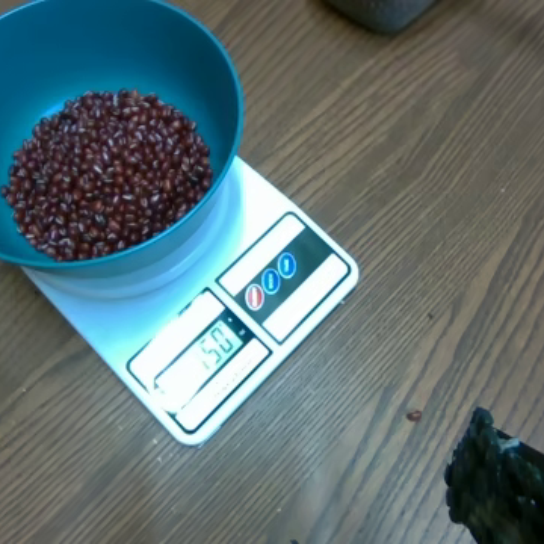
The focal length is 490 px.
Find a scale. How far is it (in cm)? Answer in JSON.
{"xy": [192, 324], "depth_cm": 29.3}
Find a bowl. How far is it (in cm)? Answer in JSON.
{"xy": [58, 50], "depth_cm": 29.6}
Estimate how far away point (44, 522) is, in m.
0.274
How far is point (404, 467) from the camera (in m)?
0.280
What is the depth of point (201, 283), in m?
0.299
